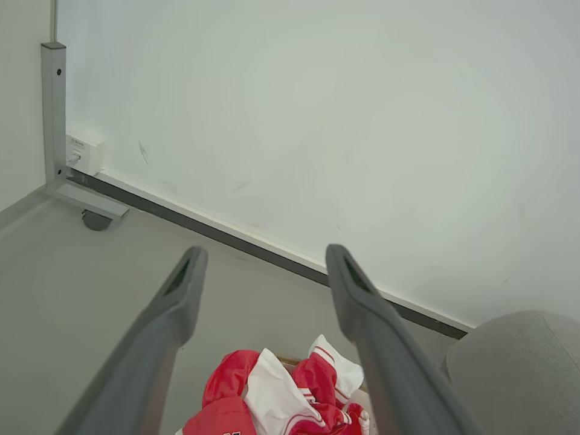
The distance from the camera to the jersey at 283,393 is 41.4 centimeters.
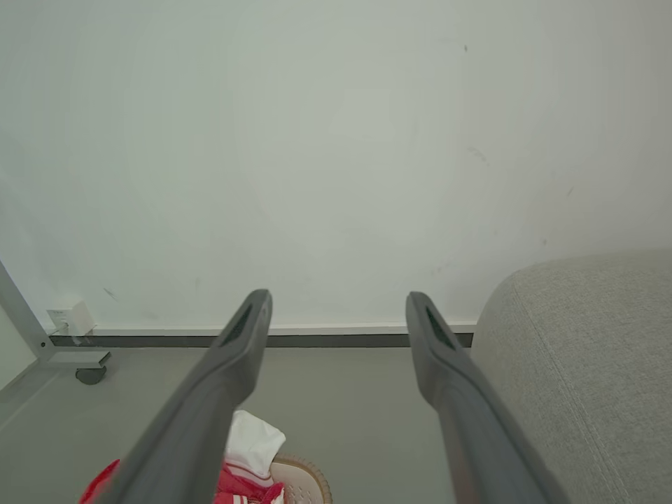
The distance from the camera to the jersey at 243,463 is 42.7 centimeters.
